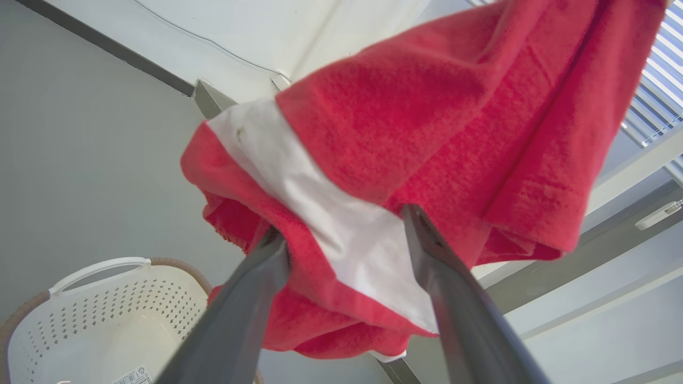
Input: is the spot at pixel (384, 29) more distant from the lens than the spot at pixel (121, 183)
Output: yes
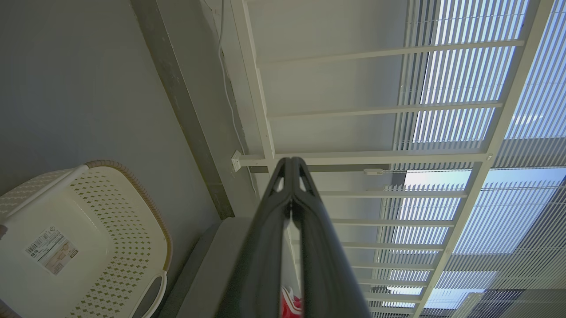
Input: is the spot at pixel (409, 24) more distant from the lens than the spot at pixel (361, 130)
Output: no
